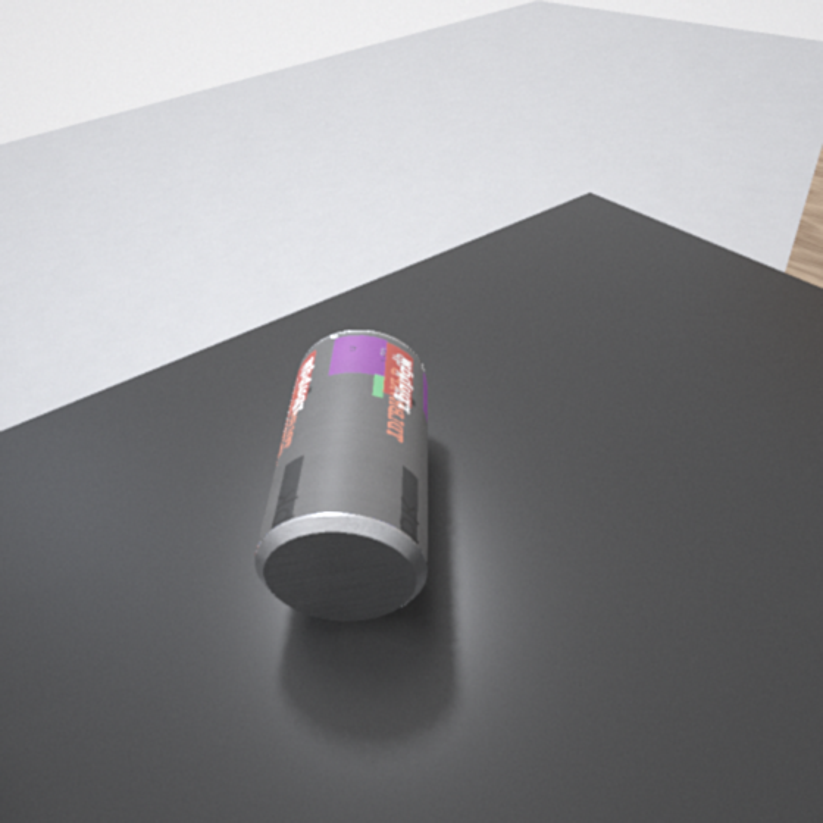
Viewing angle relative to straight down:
49°
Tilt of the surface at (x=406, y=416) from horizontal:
52°
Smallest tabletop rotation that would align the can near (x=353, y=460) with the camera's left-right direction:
89°
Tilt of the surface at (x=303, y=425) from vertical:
60°
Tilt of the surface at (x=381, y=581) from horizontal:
90°
